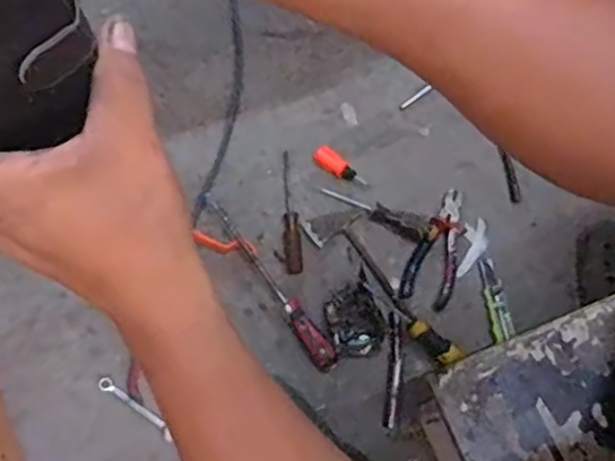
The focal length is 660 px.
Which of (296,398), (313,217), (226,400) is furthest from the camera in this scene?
(313,217)

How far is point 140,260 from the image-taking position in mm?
284

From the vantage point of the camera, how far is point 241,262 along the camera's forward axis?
92.9cm

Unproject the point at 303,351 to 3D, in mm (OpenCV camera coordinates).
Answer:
(-6, 166, 892)

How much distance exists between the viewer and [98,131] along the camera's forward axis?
272 millimetres

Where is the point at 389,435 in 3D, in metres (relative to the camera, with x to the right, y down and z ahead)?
(0.109, 0.274, 0.875)

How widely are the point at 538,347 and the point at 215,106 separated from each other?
0.584 meters

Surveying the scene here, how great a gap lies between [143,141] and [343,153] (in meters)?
0.745

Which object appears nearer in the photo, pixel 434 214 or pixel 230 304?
pixel 230 304

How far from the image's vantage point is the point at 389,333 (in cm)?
90.3

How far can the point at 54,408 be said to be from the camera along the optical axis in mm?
871

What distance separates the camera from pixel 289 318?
897mm

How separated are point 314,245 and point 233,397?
2.137ft

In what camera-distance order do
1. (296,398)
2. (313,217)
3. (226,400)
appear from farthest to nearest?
(313,217), (296,398), (226,400)

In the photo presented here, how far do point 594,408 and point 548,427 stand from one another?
0.054 meters

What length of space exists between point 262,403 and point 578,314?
0.507 metres

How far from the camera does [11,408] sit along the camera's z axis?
2.741 ft

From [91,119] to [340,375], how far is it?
67.6 cm

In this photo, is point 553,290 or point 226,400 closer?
point 226,400

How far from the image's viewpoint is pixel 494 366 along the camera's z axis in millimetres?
687

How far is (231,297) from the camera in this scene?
2.984 feet

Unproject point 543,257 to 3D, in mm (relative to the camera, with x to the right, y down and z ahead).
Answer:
(338, 38, 946)
